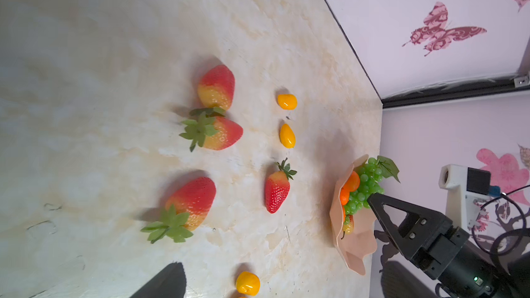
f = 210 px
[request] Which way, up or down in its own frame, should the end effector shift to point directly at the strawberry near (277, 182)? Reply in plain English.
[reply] It's down.
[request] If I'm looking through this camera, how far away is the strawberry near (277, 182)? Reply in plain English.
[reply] About 30.6 cm.
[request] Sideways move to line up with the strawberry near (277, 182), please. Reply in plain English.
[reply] Should be 0.4 cm left.
